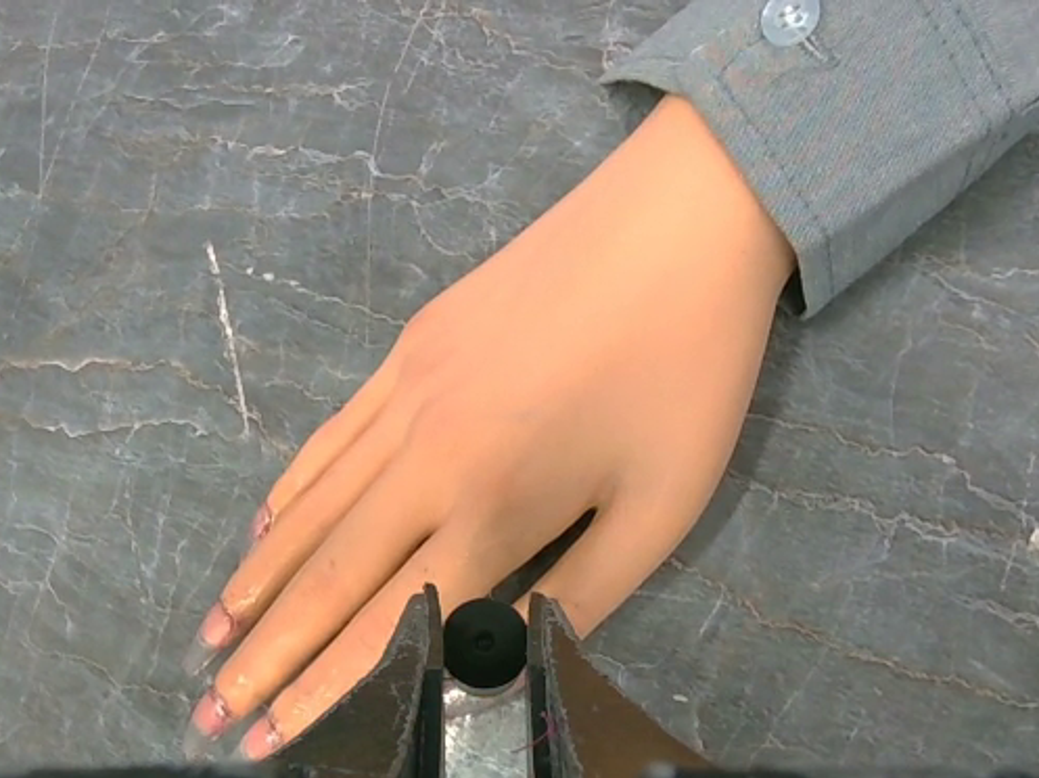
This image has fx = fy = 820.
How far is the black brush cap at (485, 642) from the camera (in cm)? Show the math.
Real span ≈ 1.5 cm
Edge pixels: (485, 599), (485, 695)
Apparent span = 695 − 599 = 96 px
Distance from the camera = focal length × real span / apparent span = 820 × 1.5 / 96 = 12.8 cm
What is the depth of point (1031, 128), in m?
0.180
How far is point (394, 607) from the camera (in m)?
0.187
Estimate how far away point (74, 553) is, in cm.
24.4
